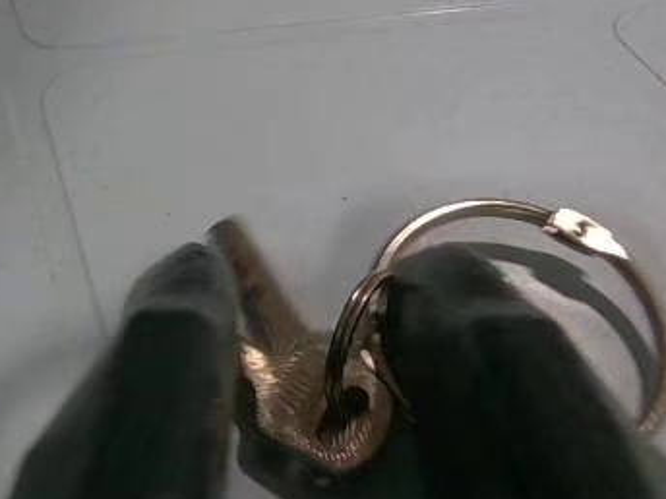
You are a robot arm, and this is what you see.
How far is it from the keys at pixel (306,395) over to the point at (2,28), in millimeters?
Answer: Approx. 91 mm.
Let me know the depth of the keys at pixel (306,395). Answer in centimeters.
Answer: Approx. 10.1 cm.
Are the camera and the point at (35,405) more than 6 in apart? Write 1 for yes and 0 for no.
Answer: 0
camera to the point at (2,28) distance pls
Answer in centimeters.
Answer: Approx. 13.9 cm.
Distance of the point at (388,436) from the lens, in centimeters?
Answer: Approx. 10.6 cm.
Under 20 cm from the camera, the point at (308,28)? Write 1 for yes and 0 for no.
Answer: 1
